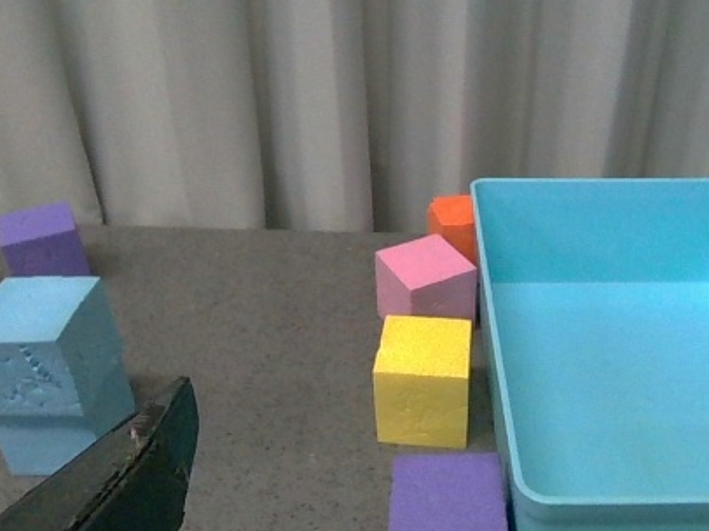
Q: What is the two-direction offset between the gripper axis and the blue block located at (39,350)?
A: left: 21.7 centimetres / down: 17.6 centimetres
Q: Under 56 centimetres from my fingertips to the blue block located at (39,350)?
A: yes
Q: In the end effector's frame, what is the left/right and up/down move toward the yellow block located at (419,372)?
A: left: 0.4 centimetres / down: 21.6 centimetres
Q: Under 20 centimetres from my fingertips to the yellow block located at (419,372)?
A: no
